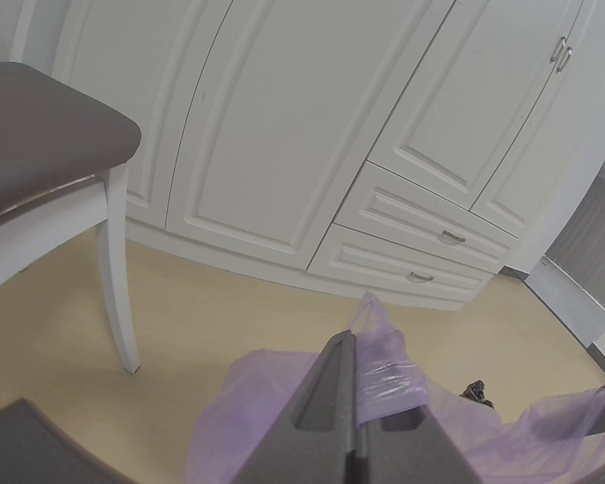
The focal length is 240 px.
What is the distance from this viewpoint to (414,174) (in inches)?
21.89

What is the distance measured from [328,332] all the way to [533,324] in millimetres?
1581

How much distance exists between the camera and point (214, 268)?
70.3 centimetres

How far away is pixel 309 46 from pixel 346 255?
0.540 m

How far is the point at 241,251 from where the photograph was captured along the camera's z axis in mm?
668

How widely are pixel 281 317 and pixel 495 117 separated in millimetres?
804

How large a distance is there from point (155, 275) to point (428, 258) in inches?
31.65

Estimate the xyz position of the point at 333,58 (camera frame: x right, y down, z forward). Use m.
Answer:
(0.047, -0.363, 0.400)

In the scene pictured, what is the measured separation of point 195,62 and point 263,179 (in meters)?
0.290

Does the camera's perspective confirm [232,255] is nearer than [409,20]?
No

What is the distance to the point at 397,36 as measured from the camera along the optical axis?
36.6 centimetres

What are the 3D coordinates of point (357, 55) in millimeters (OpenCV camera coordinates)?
(97, -374, 395)

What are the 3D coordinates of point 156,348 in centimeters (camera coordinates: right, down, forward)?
(-30.4, 21.9, 45.9)

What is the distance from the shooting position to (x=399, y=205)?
603mm

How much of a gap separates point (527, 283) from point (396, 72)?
2.719 metres

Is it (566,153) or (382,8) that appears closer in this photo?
(382,8)

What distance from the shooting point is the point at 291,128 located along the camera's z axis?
0.485 m

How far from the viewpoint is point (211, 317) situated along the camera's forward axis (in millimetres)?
577

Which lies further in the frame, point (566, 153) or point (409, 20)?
point (566, 153)

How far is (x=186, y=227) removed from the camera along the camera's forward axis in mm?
612

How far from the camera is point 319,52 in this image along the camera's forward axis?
1.289ft
